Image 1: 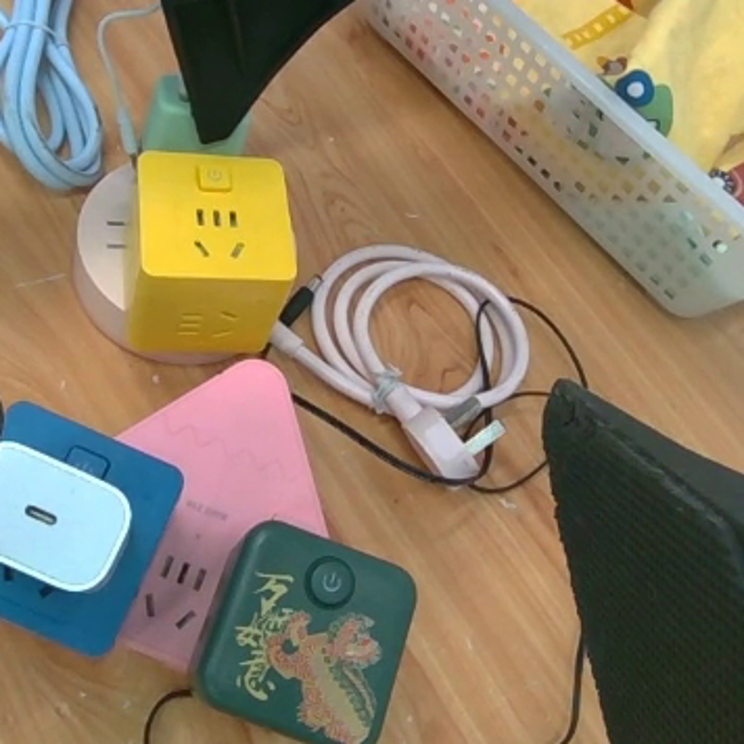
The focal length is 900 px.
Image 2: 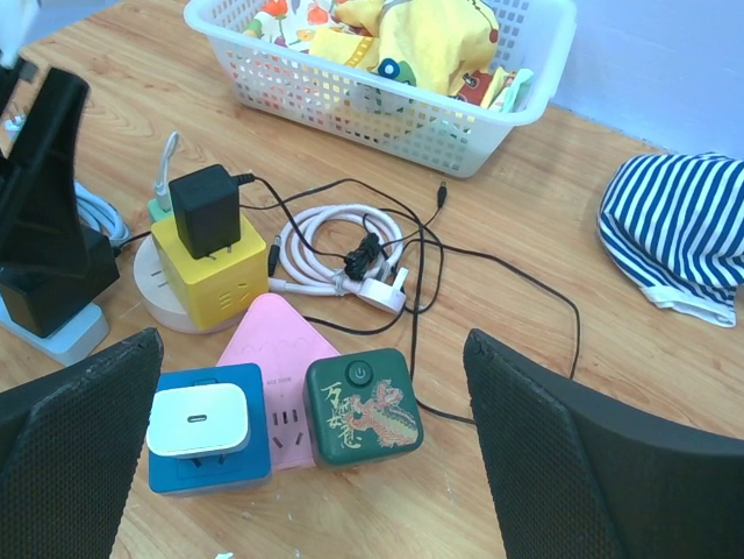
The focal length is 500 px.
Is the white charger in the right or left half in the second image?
left
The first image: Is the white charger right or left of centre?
left
